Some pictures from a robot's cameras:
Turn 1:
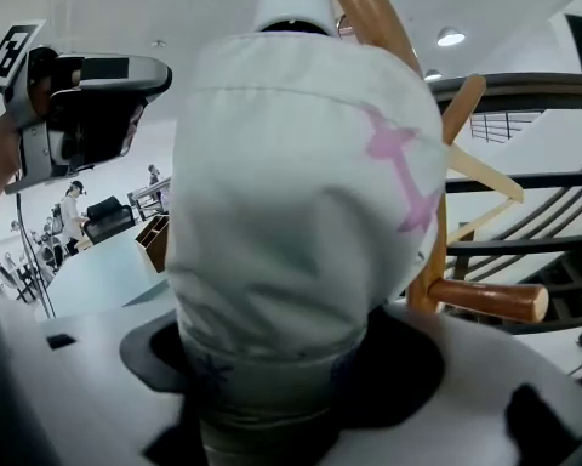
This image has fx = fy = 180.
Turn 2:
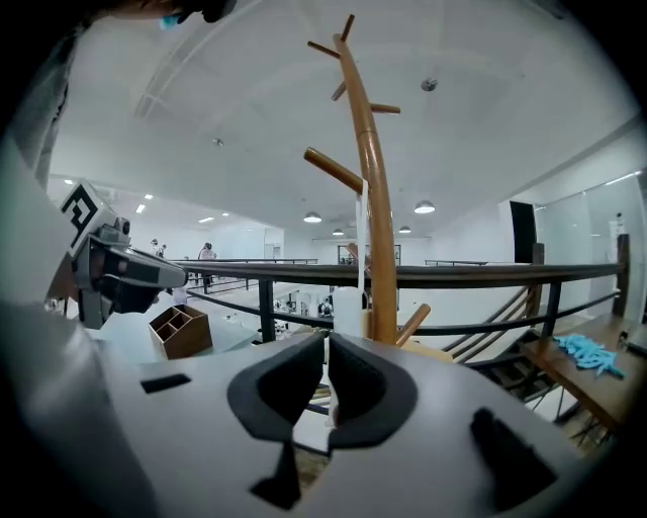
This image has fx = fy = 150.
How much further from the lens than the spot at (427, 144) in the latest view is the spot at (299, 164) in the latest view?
35.5 inches

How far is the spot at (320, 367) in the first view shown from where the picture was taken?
2.5 inches

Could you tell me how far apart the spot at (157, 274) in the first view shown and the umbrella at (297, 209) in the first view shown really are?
20.4 inches

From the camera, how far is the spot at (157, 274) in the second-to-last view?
16.2 inches

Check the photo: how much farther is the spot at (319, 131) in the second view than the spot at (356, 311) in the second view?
90.8 inches

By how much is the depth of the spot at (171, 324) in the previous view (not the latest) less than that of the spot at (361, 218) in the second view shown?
4.4 inches

